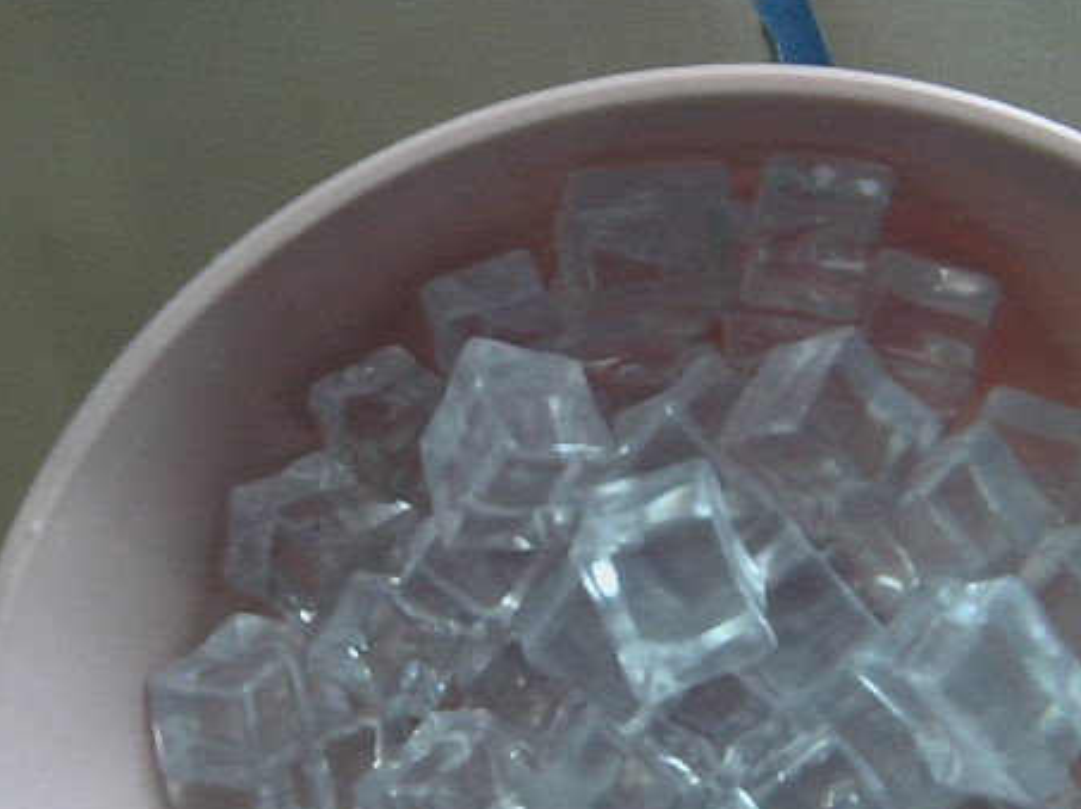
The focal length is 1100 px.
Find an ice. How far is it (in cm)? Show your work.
Position in the image: (514, 435)
Endpoints: (469, 543), (556, 354)
Apparent size = √((556 - 469)² + (543 - 354)²) = 208 px
Physical size ≈ 3.1 cm
Depth = focal length · physical size / apparent size = 1100 · 3.1 / 208 = 16.4 cm
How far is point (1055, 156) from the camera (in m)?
0.129
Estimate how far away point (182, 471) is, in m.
0.165
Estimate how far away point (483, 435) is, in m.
0.160
